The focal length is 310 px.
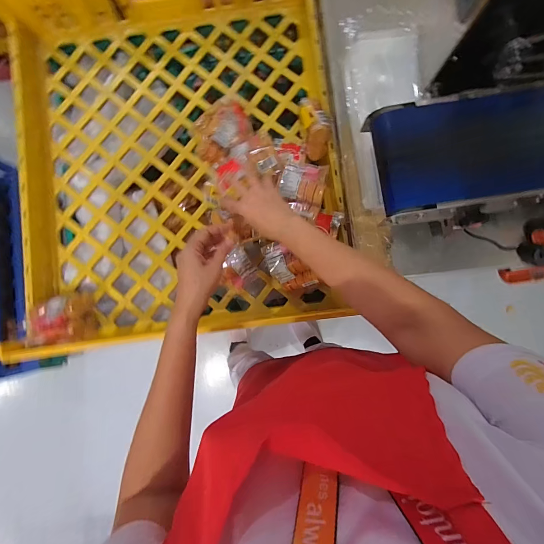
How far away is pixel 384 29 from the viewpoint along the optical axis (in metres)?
0.52

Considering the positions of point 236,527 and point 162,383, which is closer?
point 236,527

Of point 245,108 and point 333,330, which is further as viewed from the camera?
point 333,330

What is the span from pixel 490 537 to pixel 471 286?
1.41 meters

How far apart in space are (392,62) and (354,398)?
1.744 feet

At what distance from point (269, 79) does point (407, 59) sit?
0.32 m

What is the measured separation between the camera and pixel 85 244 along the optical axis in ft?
2.28

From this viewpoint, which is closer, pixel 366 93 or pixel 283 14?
pixel 366 93

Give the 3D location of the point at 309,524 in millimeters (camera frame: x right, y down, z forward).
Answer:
(23, 153, 189)

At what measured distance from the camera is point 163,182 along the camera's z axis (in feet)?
2.33

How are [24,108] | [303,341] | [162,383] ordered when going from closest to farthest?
[162,383], [24,108], [303,341]

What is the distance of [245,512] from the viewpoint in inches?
7.86

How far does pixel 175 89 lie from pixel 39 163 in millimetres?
343

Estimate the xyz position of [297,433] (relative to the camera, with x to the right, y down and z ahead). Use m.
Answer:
(0.019, 0.121, 0.234)

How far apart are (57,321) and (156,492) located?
1.273 feet

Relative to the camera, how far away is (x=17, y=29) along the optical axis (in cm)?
69.3

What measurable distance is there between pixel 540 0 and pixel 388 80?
195mm

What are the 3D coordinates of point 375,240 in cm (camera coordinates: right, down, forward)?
(18.3, -5.5, 55.2)

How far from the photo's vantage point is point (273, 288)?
66.9cm

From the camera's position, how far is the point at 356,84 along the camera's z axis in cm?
52.3

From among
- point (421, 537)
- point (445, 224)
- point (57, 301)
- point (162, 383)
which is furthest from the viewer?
point (57, 301)

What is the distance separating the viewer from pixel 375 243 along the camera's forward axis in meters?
0.55

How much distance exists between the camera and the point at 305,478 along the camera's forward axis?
0.22m
